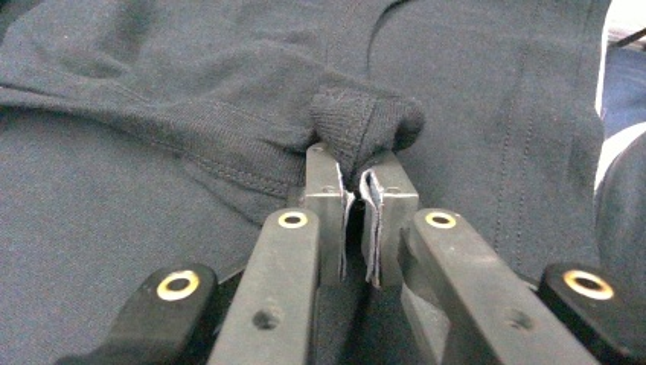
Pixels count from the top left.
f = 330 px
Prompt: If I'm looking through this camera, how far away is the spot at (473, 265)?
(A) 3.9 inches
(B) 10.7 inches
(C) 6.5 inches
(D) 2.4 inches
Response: (D) 2.4 inches

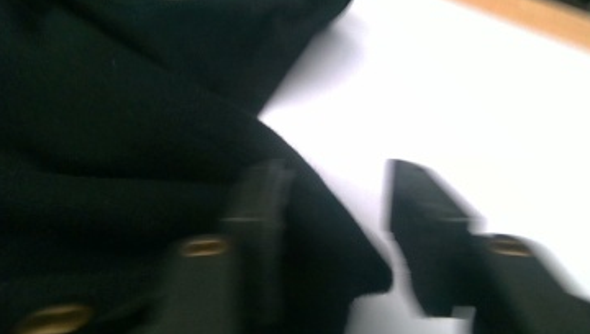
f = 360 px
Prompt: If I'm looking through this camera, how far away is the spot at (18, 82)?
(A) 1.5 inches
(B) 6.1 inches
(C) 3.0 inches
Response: (B) 6.1 inches

